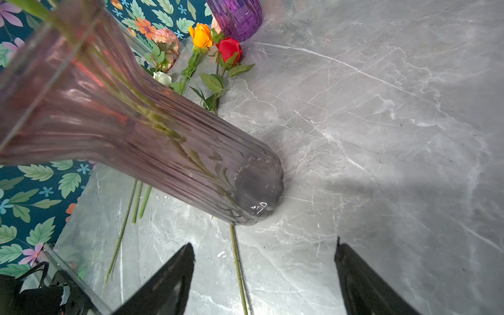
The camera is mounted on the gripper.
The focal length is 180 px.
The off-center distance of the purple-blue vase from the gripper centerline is 5.2 centimetres left.
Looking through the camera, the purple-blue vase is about 38.2 centimetres away.
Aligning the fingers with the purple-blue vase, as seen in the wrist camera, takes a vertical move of 16.4 centimetres up.
